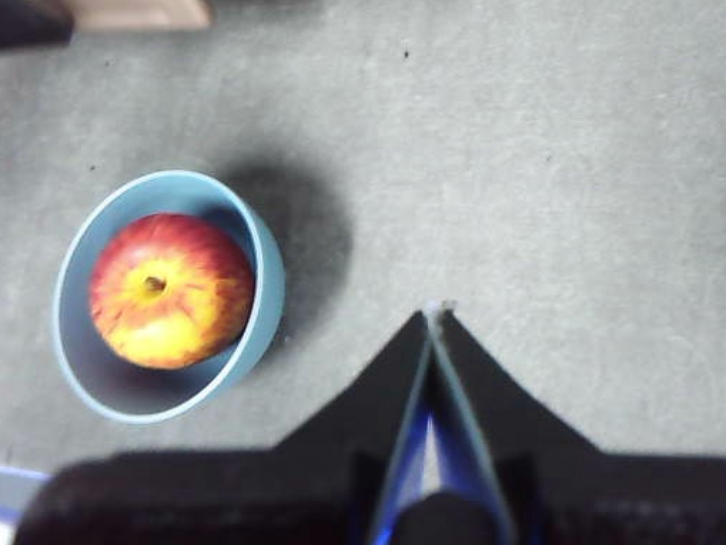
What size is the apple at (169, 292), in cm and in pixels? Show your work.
Physical span ≈ 7.6 cm
Edge pixels: (114, 237), (224, 347)
Span in the image = √((224 - 114)² + (347 - 237)²) = 156 px
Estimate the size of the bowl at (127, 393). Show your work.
Physical span ≈ 12.3 cm
Edge pixels: (60, 363), (264, 227)
Span in the image = √((264 - 60)² + (363 - 227)²) = 245 px
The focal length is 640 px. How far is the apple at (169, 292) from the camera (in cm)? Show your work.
Distance = focal length · physical span / span in the image = 640 · 7.6 / 156 = 31.2 cm
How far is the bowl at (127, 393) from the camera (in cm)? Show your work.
Distance = focal length · physical span / span in the image = 640 · 12.3 / 245 = 32.1 cm
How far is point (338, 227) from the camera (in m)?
0.35
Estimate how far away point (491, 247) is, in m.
0.32
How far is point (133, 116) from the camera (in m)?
0.42
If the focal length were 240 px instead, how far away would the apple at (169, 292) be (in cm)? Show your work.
Distance = focal length · physical span / span in the image = 240 · 7.6 / 156 = 11.7 cm
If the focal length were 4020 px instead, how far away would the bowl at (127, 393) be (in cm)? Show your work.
Distance = focal length · physical span / span in the image = 4020 · 12.3 / 245 = 201.8 cm
